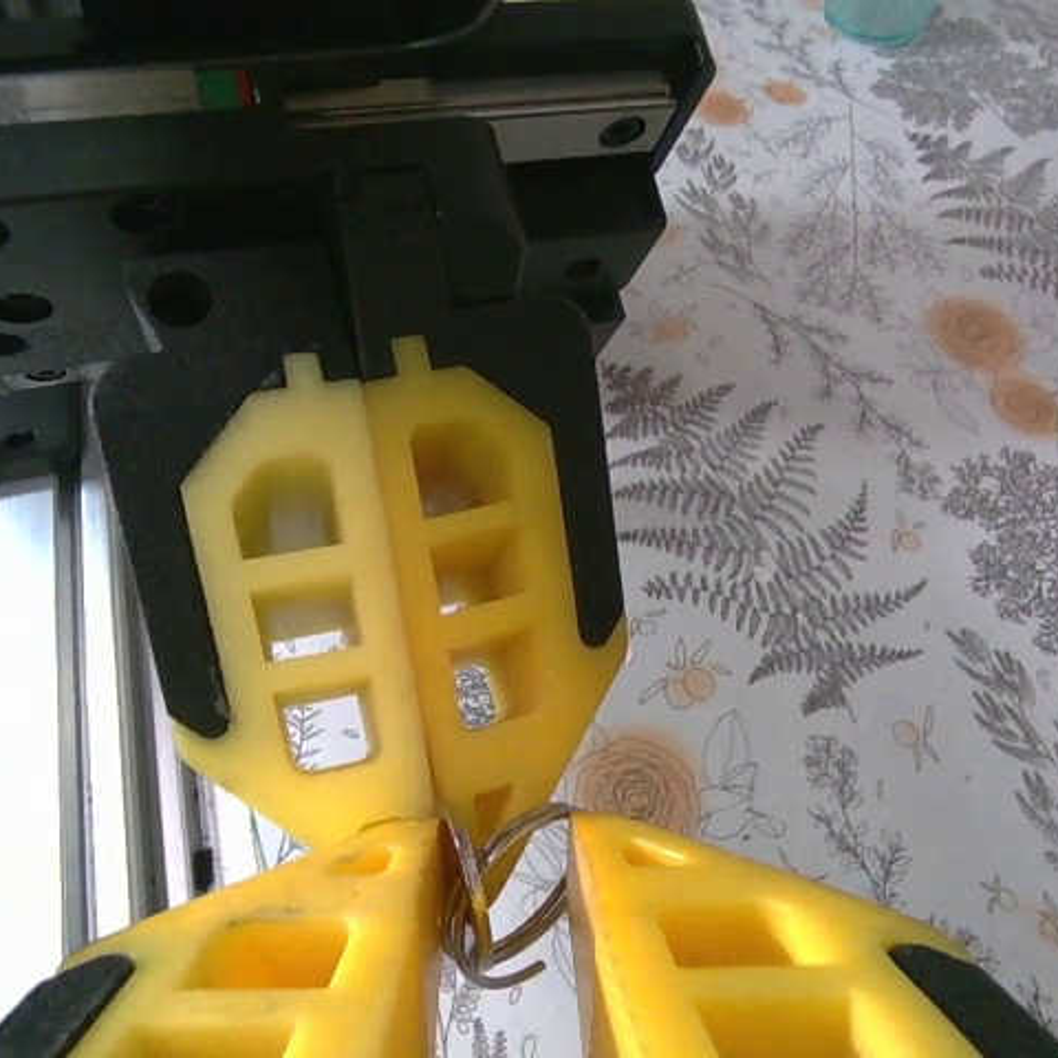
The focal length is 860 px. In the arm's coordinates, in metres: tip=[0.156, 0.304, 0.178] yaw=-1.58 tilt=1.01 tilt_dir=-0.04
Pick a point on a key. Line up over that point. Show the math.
Key: pixel (470, 878)
Spot straight below the gripper: (505, 862)
Offset right in the image ≈ -0.004 m
Offset up in the image ≈ -0.002 m
Image right, in the arm's axes = (cos(yaw), sin(yaw)) = (cos(-1.58), sin(-1.58)) = (-0.009, -1.000)
Image up, in the arm's axes = (-sin(yaw), cos(yaw)) = (1.000, -0.009)
Move = offset right · image right + offset up · image up = -0.004 · (-0.009, -1.000) + (-0.002) · (1.000, -0.009) = (-0.002, 0.004) m
Target = tip + move = (0.156, 0.304) + (-0.002, 0.004) = (0.154, 0.308) m
Length of the move = √((-0.002)² + 0.004²) = 0.004 m
Lined up to begin with (within 0.02 m)? 0.004 < 0.02, so yes
